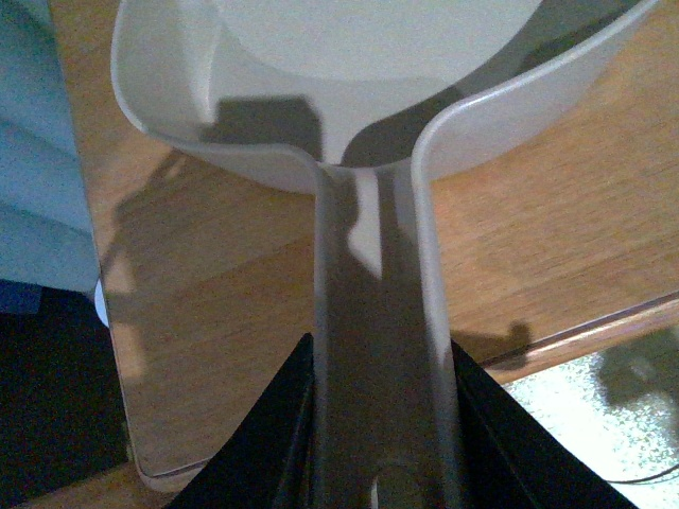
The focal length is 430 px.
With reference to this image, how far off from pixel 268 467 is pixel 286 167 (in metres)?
0.085

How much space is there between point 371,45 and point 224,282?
0.127m

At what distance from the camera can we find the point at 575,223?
15.1cm

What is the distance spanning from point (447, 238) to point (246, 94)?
4.82 inches

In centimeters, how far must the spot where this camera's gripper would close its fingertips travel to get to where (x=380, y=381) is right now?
1.0

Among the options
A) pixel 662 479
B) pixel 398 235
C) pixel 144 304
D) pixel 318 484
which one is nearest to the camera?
pixel 318 484

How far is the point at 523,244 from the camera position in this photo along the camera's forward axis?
154 mm

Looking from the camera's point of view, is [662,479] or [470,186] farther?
[662,479]

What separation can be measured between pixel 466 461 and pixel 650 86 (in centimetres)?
15.7

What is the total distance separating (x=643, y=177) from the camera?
0.149 meters

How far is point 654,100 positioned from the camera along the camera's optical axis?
0.154 metres

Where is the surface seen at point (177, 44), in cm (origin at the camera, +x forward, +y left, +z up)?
(20.1, 7.7, 10.3)

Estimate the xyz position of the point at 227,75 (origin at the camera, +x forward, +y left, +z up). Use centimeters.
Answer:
(21.3, 5.6, 9.3)

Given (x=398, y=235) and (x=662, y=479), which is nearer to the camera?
(x=398, y=235)

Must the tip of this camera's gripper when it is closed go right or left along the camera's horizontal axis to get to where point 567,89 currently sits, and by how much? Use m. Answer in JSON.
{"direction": "right", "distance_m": 0.051}

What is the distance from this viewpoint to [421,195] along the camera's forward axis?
0.094 m

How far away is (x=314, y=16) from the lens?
207 mm

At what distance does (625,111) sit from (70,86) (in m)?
0.276

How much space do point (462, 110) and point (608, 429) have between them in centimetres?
64.3

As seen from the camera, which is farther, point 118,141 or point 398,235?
point 118,141

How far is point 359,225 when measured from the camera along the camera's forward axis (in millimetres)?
114

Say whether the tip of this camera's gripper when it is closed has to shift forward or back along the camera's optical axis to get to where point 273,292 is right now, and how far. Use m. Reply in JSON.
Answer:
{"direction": "forward", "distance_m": 0.075}

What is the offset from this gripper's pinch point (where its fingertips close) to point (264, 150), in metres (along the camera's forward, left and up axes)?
(0.012, 0.029, 0.051)

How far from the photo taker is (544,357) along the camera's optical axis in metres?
0.148

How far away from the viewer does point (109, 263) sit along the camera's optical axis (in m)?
0.201

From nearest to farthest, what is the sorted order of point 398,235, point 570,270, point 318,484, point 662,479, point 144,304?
1. point 318,484
2. point 398,235
3. point 570,270
4. point 144,304
5. point 662,479

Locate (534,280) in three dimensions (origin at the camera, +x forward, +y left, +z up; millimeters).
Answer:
(151, -70, -7)
